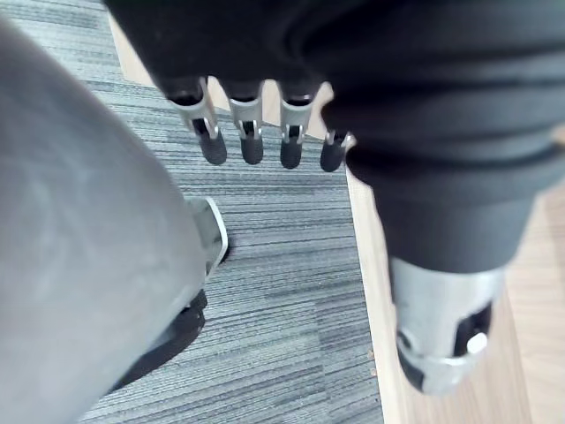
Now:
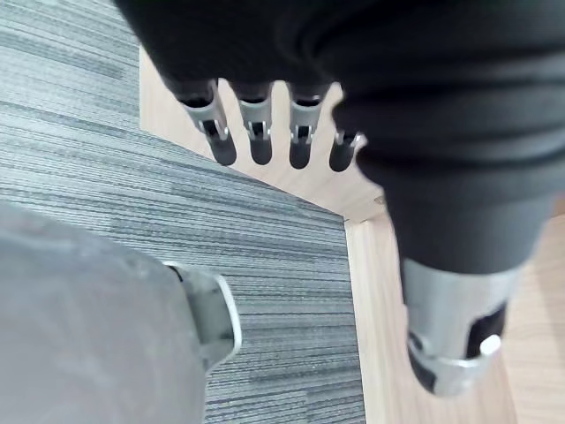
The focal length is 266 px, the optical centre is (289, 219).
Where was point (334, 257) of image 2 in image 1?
[333, 187]
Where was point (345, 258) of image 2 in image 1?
[345, 186]
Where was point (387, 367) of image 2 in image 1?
[385, 278]
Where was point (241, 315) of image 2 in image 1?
[250, 246]
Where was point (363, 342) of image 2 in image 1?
[364, 260]
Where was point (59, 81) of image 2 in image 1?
[39, 42]
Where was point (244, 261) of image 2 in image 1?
[246, 199]
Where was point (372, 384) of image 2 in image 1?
[372, 293]
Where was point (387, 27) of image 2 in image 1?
on the gripper
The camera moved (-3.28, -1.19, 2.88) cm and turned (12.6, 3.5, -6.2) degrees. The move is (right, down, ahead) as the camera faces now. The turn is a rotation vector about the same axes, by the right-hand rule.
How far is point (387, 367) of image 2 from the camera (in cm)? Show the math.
In image 1: (385, 278)
Lens distortion: small
With the camera's turn undone = (385, 278) rotated by (-12.6, -3.5, 6.2) degrees = (363, 352)
Parallax in x = 363 - 387 = -24 px
Pixels from centre = 363 - 289 = 74 px
Depth = (focal length * move right - pixels from centre * move ahead) / parallax = (266 * (-3.28) - 74 * 2.88) / (-24) = (-872.48 - 213.12) / (-24) = -1085.6 / (-24) = 45.2 cm
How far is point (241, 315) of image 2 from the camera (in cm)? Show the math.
In image 1: (250, 246)
Lens distortion: small
With the camera's turn undone = (250, 246) rotated by (-12.6, -3.5, 6.2) degrees = (225, 302)
Parallax in x = 225 - 241 = -16 px
Pixels from centre = 225 - 289 = -64 px
Depth = (focal length * move right - pixels from centre * move ahead) / parallax = (266 * (-3.28) - (-64) * 2.88) / (-16) = (-872.48 - (-184.32)) / (-16) = -688.16 / (-16) = 43.0 cm
